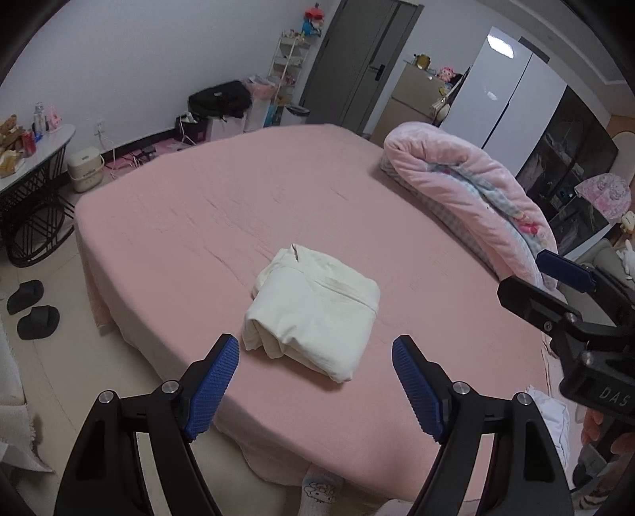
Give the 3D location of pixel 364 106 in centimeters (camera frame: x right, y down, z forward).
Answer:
(58.7, -191.2, 233.3)

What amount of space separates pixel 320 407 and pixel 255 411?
3.54 inches

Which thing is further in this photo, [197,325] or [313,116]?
[313,116]

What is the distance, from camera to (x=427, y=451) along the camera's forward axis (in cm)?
29.1

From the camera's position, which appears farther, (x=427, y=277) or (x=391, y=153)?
(x=391, y=153)

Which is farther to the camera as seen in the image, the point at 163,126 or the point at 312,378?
the point at 163,126

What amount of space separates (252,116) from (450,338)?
7.851 feet

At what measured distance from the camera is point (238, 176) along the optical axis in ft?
1.999

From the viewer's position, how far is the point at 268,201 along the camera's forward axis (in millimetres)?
576

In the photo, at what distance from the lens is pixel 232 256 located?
0.429m

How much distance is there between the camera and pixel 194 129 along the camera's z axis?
1.570 meters

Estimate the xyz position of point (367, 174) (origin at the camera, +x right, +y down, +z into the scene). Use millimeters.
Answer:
(218, -389, 914)

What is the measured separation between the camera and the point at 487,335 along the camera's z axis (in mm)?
530

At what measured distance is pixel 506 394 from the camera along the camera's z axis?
415 mm

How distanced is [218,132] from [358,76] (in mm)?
1764

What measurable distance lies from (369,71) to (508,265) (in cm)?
263.3

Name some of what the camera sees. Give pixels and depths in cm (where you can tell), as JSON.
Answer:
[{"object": "rolled pink quilt", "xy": [476, 190], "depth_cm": 74.0}, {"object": "white appliance", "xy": [85, 166]}, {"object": "cream garment", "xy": [313, 314]}, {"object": "grey door", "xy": [356, 63], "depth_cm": 204.7}, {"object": "round side table", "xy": [32, 158]}, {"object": "pink bed", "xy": [238, 214], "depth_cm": 51.0}]

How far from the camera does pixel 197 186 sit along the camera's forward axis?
52.9 centimetres
